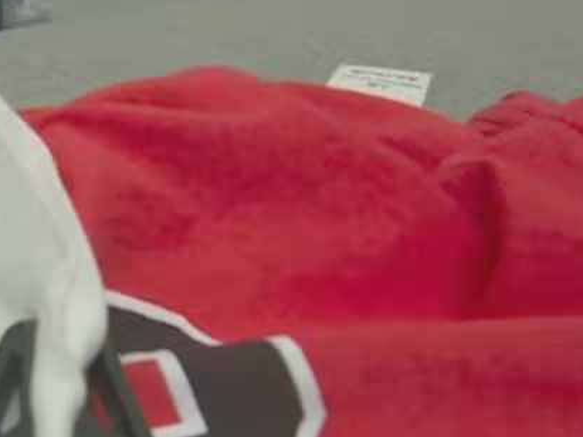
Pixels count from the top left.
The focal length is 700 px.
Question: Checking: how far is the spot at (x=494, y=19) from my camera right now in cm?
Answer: Looks like 31.1 cm.

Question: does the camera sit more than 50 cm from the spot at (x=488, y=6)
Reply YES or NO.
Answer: NO

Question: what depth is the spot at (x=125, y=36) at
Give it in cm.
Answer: 25.3 cm.

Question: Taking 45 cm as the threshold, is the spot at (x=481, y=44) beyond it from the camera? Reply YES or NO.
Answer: NO

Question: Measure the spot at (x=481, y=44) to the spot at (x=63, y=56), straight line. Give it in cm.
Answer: It comes to 14.9 cm.

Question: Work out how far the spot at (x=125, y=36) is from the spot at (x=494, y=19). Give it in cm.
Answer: About 14.6 cm apart.

